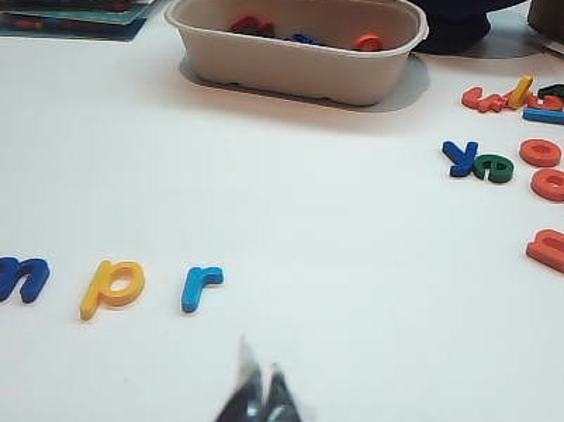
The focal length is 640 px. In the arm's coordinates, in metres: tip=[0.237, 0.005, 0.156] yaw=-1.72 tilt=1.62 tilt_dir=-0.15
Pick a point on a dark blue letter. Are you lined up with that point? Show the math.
Dark blue letter: pixel (7, 280)
Going straight down, the gripper lands: below the picture
Gap right in the picture ~ -0.138 m
Gap up in the picture ~ 0.159 m
Picture right, in the arm's axes = (cos(yaw), sin(yaw)) = (cos(-1.72), sin(-1.72)) = (-0.149, -0.989)
Picture up, in the arm's axes = (-sin(yaw), cos(yaw)) = (0.989, -0.149)
Move = gap right * picture right + gap up * picture up = -0.138 * (-0.149, -0.989) + 0.159 * (0.989, -0.149) = (0.178, 0.113) m
Goal = tip + move = (0.237, 0.005) + (0.178, 0.113) = (0.415, 0.118) m
Length of the move = sqrt(0.178**2 + 0.113**2) = 0.211 m
Lined up (within 0.02 m)? 0.211 >= 0.02, so no
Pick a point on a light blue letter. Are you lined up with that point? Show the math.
Light blue letter: pixel (200, 286)
Going straight down, the gripper lands: below the picture
Gap right in the picture ~ -0.049 m
Gap up in the picture ~ 0.158 m
Picture right, in the arm's axes = (cos(yaw), sin(yaw)) = (cos(-1.72), sin(-1.72)) = (-0.149, -0.989)
Picture up, in the arm's axes = (-sin(yaw), cos(yaw)) = (0.989, -0.149)
Move = gap right * picture right + gap up * picture up = -0.049 * (-0.149, -0.989) + 0.158 * (0.989, -0.149) = (0.164, 0.025) m
Goal = tip + move = (0.237, 0.005) + (0.164, 0.025) = (0.401, 0.030) m
Length of the move = sqrt(0.164**2 + 0.025**2) = 0.166 m
Lined up (within 0.02 m)? 0.166 >= 0.02, so no
